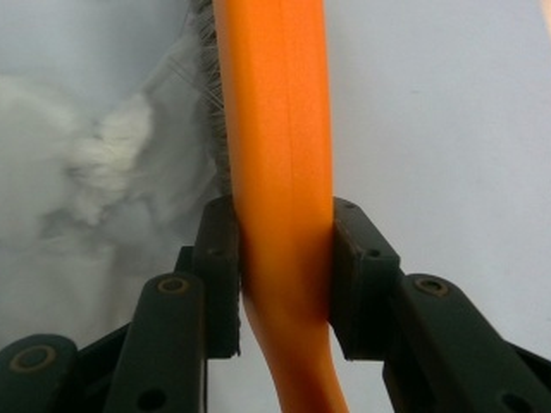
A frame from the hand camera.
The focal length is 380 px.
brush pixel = (x=278, y=155)
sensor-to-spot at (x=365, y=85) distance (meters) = 0.174
